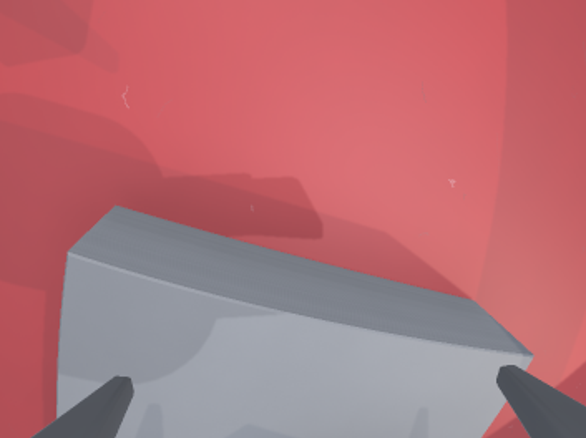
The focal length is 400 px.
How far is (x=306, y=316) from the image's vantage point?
13.0 centimetres

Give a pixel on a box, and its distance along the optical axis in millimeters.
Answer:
(264, 375), 133 millimeters

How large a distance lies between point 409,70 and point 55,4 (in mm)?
162

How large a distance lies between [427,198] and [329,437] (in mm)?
118

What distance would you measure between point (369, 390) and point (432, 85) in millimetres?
135

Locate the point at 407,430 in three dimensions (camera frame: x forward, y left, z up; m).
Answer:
(0.153, -0.050, -0.091)

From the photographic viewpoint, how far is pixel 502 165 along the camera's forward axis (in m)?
0.189

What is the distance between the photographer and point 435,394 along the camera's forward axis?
5.87 inches

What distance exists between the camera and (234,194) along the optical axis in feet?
0.572

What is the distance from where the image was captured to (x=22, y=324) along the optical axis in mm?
177

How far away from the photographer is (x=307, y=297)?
0.144 m

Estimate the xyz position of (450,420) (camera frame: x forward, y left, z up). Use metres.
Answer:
(0.156, -0.071, -0.090)

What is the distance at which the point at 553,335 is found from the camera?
23.3cm

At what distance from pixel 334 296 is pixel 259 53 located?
10.3 cm

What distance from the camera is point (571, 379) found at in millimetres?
254
